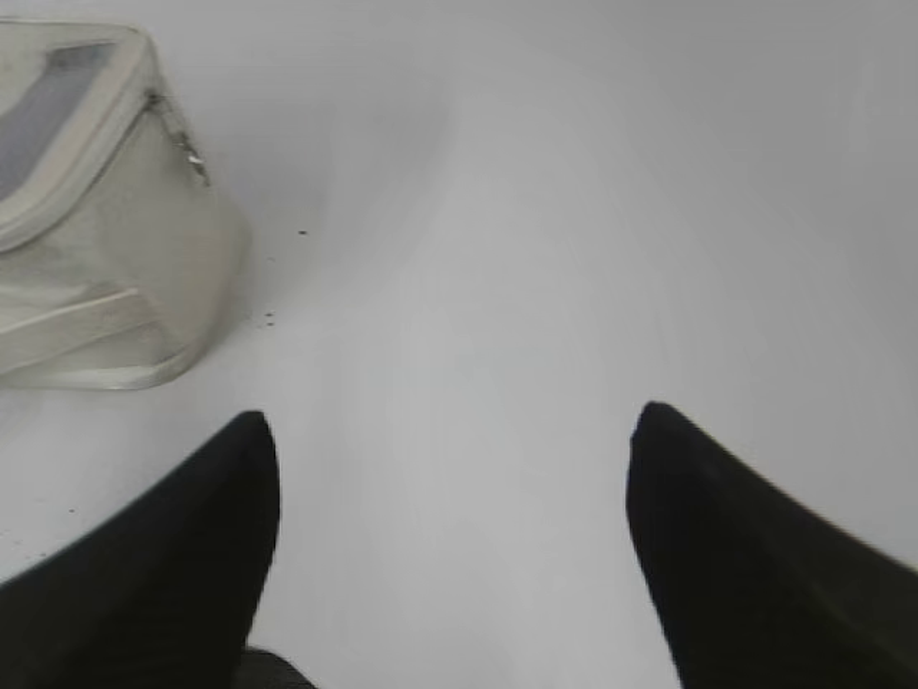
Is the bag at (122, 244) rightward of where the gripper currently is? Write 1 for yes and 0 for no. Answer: 0
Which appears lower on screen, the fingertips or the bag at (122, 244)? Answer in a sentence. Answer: In the picture, the fingertips appear lower than the bag at (122, 244).
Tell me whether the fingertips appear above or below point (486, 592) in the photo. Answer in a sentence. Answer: The fingertips appear above point (486, 592) in the photo.
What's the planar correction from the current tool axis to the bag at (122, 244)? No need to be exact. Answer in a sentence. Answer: The alignment correction needed for the bag at (122, 244) in the gripper's own frame is 0.15 m left and 0.03 m down.
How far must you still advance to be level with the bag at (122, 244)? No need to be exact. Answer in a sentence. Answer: Along the tool axis, the bag at (122, 244) sits beyond the tool tip by 0.22 m.
